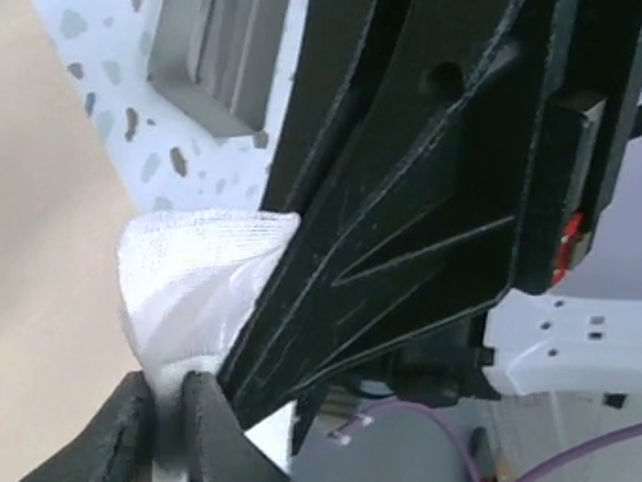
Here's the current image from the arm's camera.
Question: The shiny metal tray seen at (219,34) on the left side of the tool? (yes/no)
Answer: No.

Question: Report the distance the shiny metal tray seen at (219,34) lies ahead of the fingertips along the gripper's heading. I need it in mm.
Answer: 352 millimeters.

